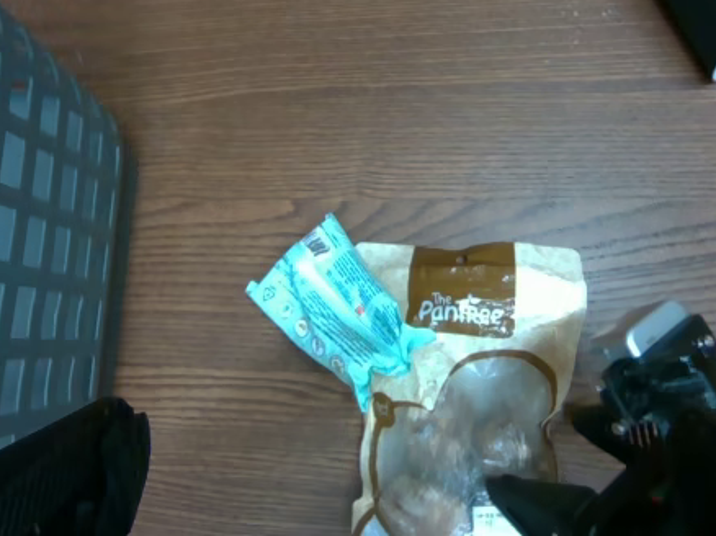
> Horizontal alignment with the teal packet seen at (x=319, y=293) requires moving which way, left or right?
Left.
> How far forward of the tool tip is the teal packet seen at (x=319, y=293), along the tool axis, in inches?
8.6 in.
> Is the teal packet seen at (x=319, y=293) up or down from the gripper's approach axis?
Down.
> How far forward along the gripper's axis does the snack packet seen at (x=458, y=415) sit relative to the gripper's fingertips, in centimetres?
17.3 cm.
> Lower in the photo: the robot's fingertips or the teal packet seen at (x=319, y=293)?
The robot's fingertips.
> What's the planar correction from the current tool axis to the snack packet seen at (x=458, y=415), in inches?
1.6 in right and 6.5 in down.
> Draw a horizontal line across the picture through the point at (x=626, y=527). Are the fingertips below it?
No.
